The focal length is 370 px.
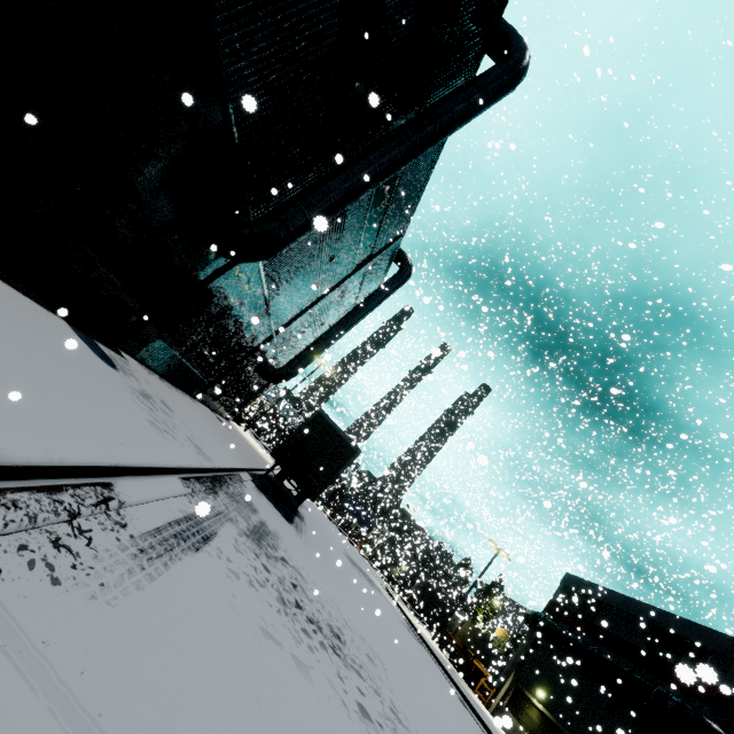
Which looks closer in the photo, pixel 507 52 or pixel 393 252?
pixel 507 52

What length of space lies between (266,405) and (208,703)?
73.2 m

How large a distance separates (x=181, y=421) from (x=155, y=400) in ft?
3.75

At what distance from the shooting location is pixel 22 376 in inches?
149

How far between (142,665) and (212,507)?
483cm

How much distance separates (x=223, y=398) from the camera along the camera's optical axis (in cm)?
2164

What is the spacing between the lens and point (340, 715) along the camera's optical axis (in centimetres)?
478

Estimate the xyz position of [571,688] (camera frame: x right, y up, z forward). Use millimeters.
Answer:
(12054, -18942, 21609)

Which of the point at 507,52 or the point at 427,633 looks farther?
the point at 427,633

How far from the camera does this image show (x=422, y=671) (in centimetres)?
1440

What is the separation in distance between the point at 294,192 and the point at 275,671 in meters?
11.2

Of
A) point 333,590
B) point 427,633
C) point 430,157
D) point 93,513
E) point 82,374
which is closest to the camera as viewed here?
point 93,513

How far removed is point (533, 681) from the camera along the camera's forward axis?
23.7 meters

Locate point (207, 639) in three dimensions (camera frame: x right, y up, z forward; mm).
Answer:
(-1539, -2621, 3531)

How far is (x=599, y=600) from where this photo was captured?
80.7ft

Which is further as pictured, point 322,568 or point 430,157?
point 430,157

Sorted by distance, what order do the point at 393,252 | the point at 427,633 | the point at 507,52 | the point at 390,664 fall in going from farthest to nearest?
the point at 427,633 → the point at 393,252 → the point at 507,52 → the point at 390,664

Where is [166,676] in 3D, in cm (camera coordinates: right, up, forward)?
(-148, -229, 272)

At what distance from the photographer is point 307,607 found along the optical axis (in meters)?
7.47

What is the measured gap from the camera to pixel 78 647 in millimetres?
2271

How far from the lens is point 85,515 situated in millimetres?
3311

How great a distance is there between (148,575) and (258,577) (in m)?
3.25

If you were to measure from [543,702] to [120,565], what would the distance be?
29.5 metres
